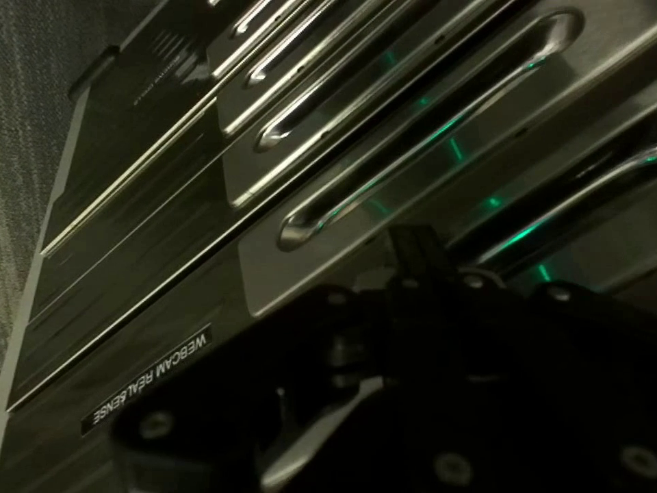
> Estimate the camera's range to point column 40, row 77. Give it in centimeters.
94.6
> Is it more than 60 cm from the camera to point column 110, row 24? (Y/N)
Y
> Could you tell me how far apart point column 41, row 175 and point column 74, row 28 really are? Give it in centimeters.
33.3
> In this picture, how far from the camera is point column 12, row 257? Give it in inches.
47.2
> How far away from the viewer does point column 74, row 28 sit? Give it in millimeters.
901
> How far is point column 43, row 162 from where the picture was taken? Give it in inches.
41.6
